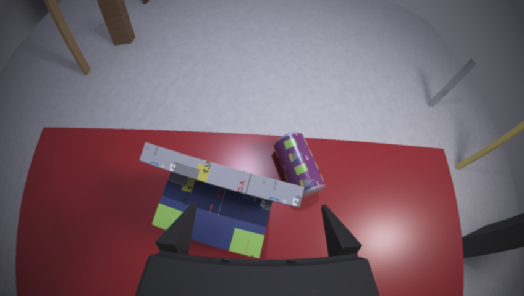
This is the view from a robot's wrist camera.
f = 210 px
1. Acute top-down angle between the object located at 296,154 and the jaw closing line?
70°
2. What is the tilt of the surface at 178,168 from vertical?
77°
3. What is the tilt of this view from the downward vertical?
27°
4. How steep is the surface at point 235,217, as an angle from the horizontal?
0°
